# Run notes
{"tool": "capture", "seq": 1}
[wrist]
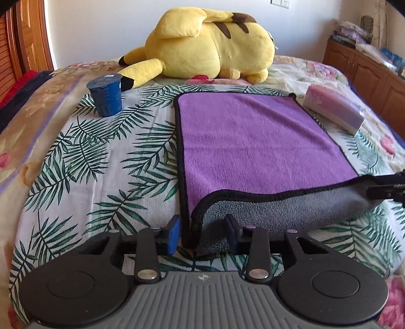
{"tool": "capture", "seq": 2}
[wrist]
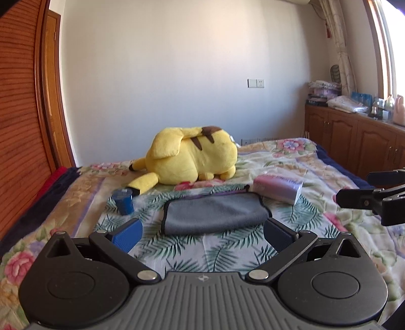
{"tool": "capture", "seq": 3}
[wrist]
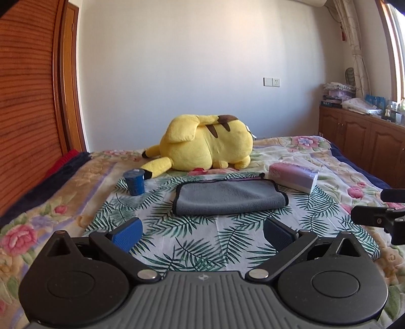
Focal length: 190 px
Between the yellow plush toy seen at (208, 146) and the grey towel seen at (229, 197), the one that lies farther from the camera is the yellow plush toy.
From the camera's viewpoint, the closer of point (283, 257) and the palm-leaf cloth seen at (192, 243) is point (283, 257).
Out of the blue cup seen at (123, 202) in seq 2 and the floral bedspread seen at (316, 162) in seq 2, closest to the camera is the blue cup.
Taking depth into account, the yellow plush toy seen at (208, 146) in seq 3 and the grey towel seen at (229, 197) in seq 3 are 29.5 cm apart.
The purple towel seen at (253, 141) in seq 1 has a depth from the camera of 26.0 cm.
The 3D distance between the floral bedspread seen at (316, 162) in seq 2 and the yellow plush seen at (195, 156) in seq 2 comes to 62.9 cm.
